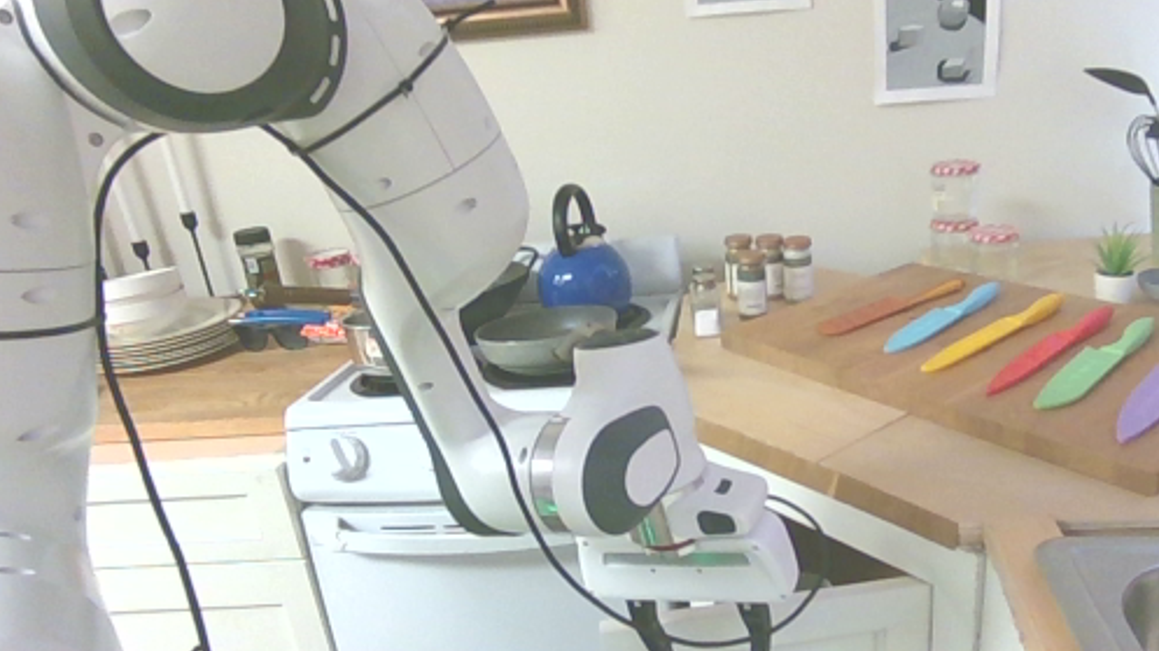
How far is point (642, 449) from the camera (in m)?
0.673
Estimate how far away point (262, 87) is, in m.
0.415
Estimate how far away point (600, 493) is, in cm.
64.9
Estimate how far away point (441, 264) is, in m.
0.545
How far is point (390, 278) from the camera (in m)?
0.564
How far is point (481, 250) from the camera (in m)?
0.549
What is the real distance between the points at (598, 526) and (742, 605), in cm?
21.0
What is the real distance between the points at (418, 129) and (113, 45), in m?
0.158
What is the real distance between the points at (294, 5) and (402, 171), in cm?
11.2
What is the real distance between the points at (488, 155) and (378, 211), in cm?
7.1
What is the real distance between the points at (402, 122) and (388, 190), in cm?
3.9
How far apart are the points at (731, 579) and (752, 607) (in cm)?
3.7
